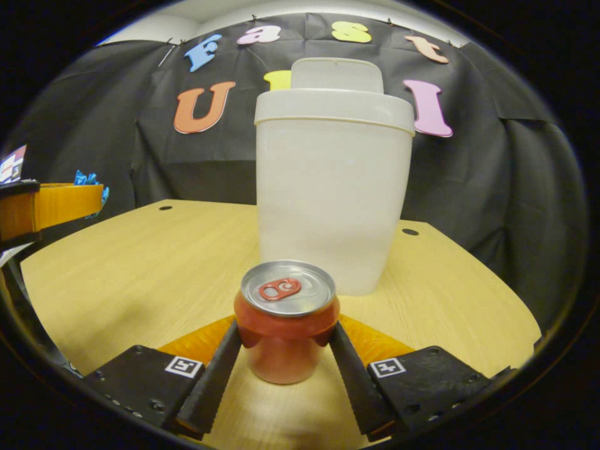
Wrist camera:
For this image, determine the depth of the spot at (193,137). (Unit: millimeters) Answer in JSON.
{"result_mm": 709}
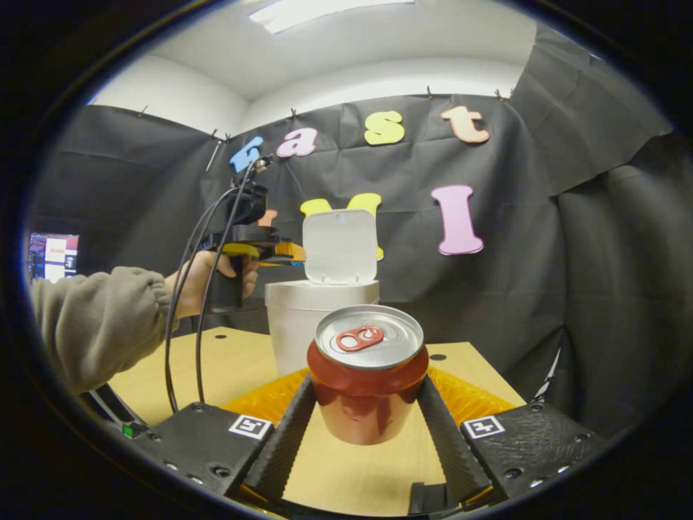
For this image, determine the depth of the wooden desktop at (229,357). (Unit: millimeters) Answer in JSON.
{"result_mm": 648}
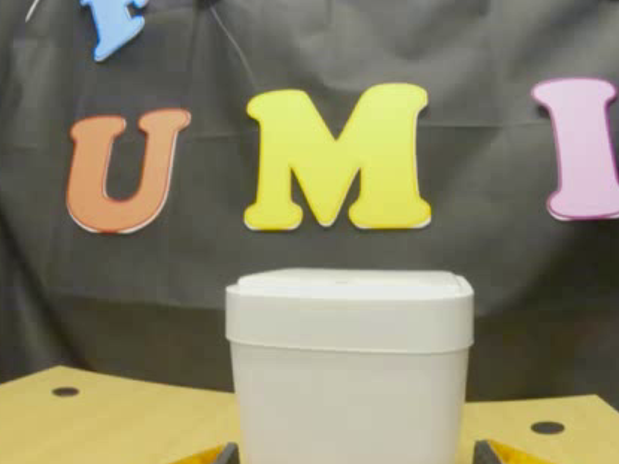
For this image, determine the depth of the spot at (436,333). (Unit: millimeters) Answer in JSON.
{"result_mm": 341}
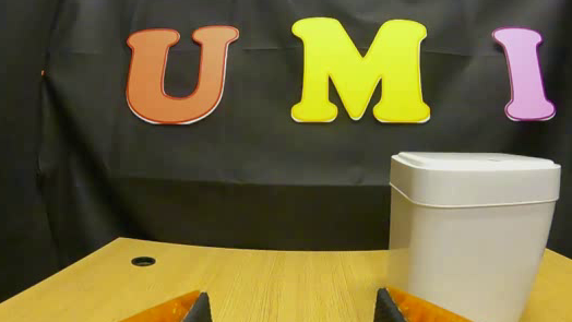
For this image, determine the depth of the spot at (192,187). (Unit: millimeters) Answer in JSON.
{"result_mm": 806}
